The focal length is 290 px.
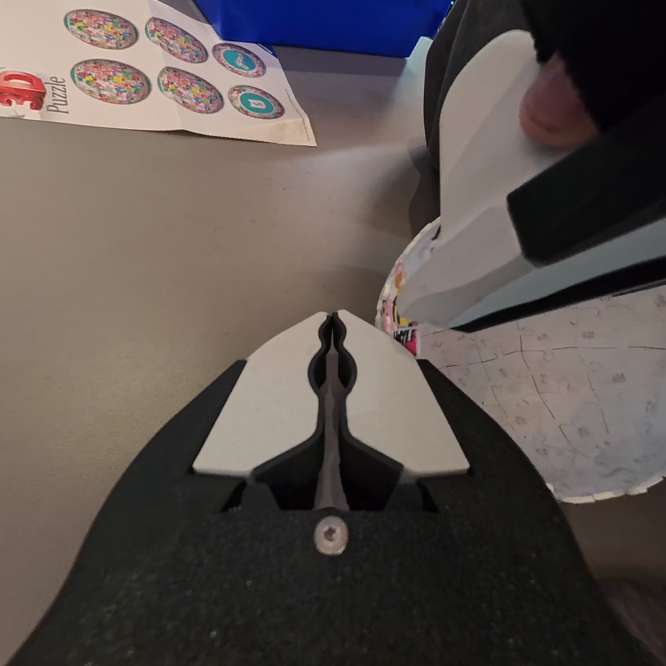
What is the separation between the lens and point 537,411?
130 millimetres

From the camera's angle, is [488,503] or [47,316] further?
[47,316]

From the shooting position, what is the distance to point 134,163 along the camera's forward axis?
0.602ft

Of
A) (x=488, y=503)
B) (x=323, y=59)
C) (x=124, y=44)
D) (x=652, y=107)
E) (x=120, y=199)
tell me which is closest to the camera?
(x=652, y=107)

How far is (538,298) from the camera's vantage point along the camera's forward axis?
0.227 feet

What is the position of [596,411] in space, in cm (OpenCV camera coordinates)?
(10.9, 3.2, 11.7)

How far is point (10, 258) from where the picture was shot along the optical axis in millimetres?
139

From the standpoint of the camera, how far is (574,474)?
108 millimetres

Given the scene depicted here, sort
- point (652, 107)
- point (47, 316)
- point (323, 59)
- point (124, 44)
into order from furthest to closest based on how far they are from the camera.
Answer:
point (323, 59)
point (124, 44)
point (47, 316)
point (652, 107)

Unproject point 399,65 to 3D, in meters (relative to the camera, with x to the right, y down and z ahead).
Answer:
(0.087, -0.346, 0.374)

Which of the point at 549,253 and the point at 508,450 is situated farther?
the point at 508,450

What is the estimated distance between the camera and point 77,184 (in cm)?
16.5

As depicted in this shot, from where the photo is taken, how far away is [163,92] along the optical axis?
21.3cm

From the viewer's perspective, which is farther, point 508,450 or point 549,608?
point 508,450

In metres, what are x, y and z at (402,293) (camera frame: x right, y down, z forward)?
(0.023, -0.013, 0.094)

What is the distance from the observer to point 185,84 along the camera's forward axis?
224 mm

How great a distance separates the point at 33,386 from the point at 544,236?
0.597 feet

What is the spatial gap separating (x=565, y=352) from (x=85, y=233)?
24.8cm

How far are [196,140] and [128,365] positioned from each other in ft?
0.551

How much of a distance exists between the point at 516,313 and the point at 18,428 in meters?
0.187

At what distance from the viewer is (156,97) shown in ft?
0.686

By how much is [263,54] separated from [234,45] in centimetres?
2.6

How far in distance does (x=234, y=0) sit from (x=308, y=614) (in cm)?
38.4
